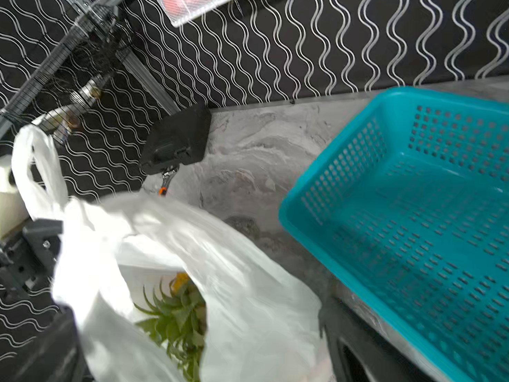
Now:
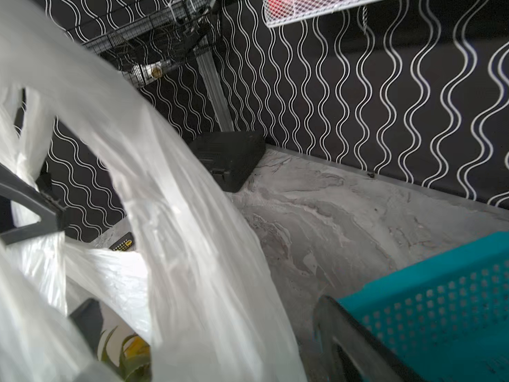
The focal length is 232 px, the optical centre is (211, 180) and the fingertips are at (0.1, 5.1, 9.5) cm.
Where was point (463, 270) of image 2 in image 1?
[342, 146]
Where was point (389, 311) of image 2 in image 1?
[312, 190]
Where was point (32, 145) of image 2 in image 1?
[57, 192]
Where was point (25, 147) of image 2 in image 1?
[54, 197]
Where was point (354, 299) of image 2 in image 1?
[292, 192]
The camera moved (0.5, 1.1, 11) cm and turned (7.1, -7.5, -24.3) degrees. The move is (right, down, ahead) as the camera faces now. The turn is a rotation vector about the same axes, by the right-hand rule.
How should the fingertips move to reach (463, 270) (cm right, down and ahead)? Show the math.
In image 1: (342, 146)
Lens distortion: small
Corrected for the turn = (342, 146) rotated by (-7.1, 7.5, 24.3) degrees = (382, 241)
Shift in x = 382 − 463 = -81 px
Pixels from centre = 382 − 211 = 171 px
Depth = (focal length × move right − pixels from centre × move ahead) ÷ shift = (232 × 0.5 − 171 × 11) ÷ (-81) = (116 − 1881) ÷ (-81) = -1765 ÷ (-81) = 21.8 cm
Right of the camera ≈ 23.7 cm
Down from the camera ≈ 7.9 cm
From the fingertips = (right, down, depth) − fingertips = (23.7, 7.9, 21.8) − (0.1, 5.1, 9.5) = (23.6, 2.8, 12.3) cm
Between the fingers? no
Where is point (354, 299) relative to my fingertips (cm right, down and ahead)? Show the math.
In image 1: (292, 192)
Lens distortion: small
Corrected for the turn = (292, 192) rotated by (-7.1, 7.5, 24.3) degrees = (310, 264)
Shift in x = 310 − 354 = -44 px
Pixels from centre = 310 − 211 = 99 px
Depth = (focal length × move right − pixels from centre × move ahead) ÷ shift = (232 × 0.5 − 99 × 11) ÷ (-44) = (116 − 1089) ÷ (-44) = -973 ÷ (-44) = 22.1 cm
Right of the camera ≈ 13.6 cm
Down from the camera ≈ 10.6 cm
From the fingertips = (right, down, depth) − fingertips = (13.6, 10.6, 22.1) − (0.1, 5.1, 9.5) = (13.5, 5.5, 12.6) cm
Between the fingers? no
